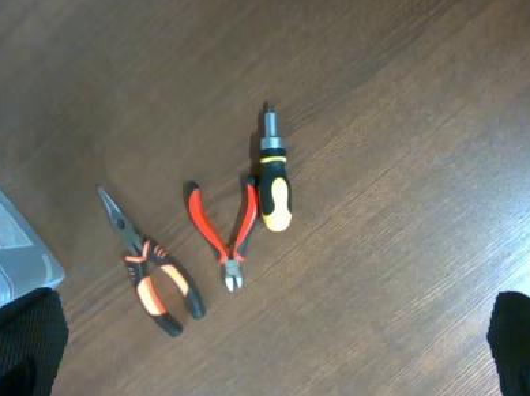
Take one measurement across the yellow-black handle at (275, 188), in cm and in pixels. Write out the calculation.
Physical size ≈ 7.5 cm
Edge pixels: (275, 149), (275, 230)
Size in the image = 230 - 149 = 81 px
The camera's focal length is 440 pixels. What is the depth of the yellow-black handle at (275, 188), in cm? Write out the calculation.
Depth = focal length · physical size / size in the image = 440 · 7.5 / 81 = 40.7 cm
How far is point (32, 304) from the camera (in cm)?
8.4
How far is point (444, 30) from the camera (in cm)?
41.6
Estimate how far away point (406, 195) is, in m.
0.410
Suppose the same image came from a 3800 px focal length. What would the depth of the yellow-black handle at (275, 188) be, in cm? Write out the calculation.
Depth = focal length · physical size / size in the image = 3800 · 7.5 / 81 = 351.9 cm
